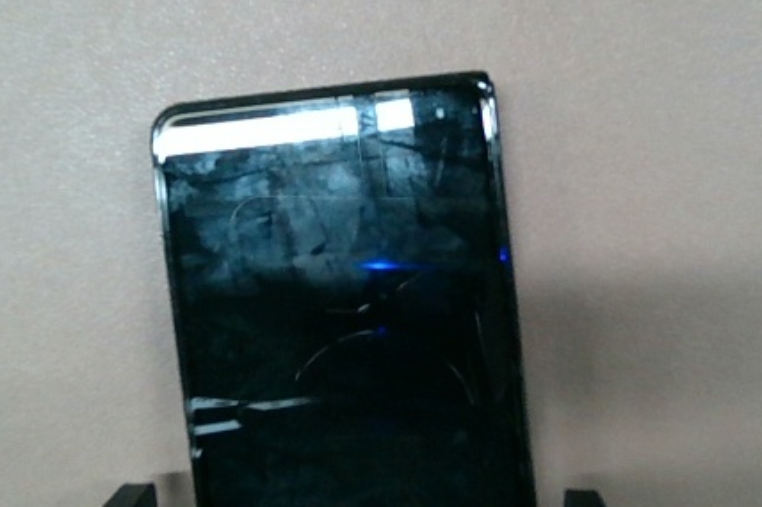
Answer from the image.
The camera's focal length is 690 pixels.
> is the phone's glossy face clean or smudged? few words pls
Smudged, with visible marks
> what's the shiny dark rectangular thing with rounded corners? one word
Phone
> Before approaching the long black phone at [346, 379], how far must I move horizontally and vertically to be lined up?
0.003 metres to the left and 0.036 metres up
> Report the depth value at the long black phone at [346, 379].
~0.145 metres
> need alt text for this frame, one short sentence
A glossy black phone with smudges and reflections lies on a plain pinkish-beige surface.
